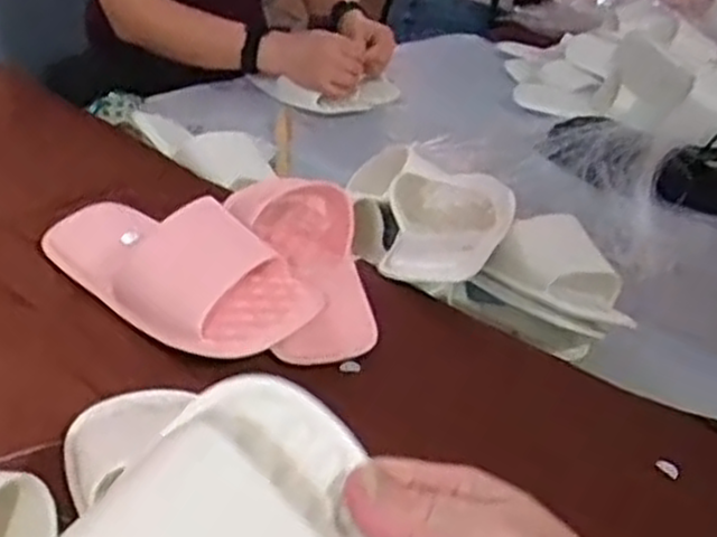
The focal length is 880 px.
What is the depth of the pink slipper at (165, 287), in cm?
62.3
